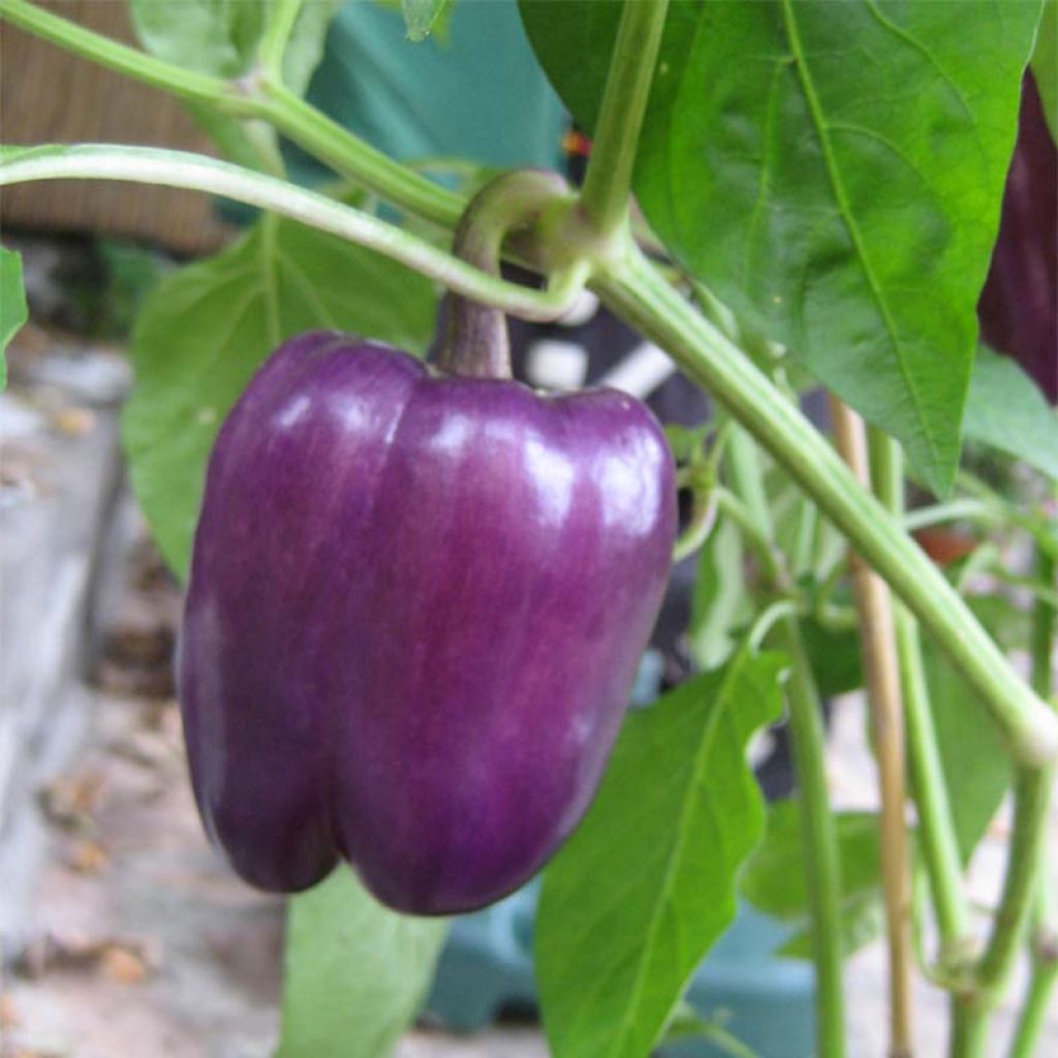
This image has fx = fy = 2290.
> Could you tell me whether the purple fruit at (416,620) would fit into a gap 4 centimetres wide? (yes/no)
no
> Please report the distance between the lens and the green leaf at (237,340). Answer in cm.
49
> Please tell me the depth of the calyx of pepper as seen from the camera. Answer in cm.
37
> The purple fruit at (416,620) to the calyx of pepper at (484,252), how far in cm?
6
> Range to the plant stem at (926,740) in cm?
46
